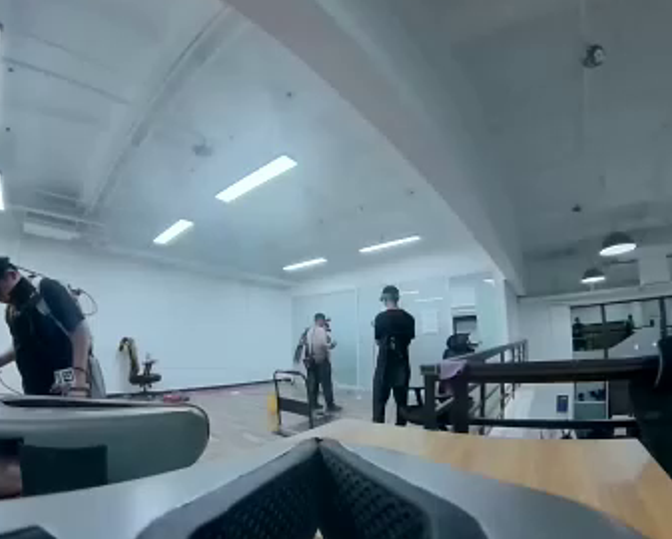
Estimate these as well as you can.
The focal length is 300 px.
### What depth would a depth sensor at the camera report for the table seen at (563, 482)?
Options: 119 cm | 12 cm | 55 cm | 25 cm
55 cm

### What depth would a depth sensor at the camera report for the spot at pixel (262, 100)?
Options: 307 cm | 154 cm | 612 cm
307 cm

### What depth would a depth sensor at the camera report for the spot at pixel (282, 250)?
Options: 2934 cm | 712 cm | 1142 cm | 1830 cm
712 cm

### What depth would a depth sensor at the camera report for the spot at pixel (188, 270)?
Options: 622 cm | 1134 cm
622 cm

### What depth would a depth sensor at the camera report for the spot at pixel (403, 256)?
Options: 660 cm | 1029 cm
660 cm

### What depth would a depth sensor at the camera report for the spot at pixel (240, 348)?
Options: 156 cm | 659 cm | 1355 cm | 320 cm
659 cm

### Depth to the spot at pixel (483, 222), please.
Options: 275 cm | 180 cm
275 cm

